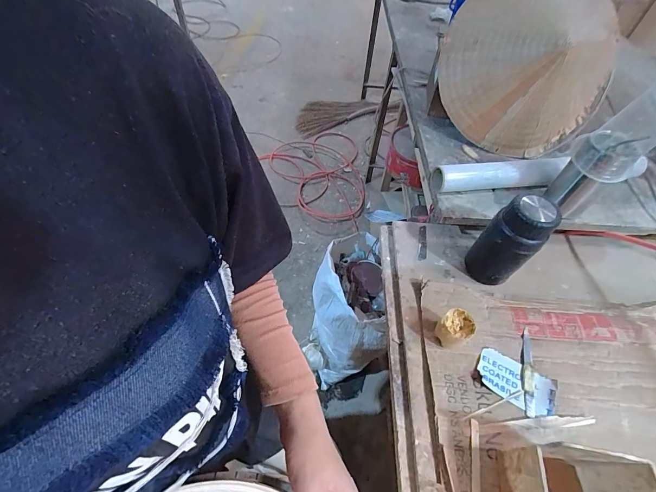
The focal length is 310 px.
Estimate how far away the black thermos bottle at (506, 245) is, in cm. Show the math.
Opposite edges: (544, 198), (477, 282)
Physical size ≈ 21.0 cm
Size in pixels = sqrt((544 - 477)^2 + (282 - 198)^2) = 107 px
Distance from the camera = focal length * physical size / size in pixels = 310 * 21.0 / 107 = 60.8 cm
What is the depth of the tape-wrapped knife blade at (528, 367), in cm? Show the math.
Opposite edges: (526, 327), (528, 417)
Physical size ≈ 16.3 cm
Size in pixels = sqrt((528 - 526)^2 + (417 - 327)^2) = 90 px
Distance from the camera = focal length * physical size / size in pixels = 310 * 16.3 / 90 = 56.1 cm
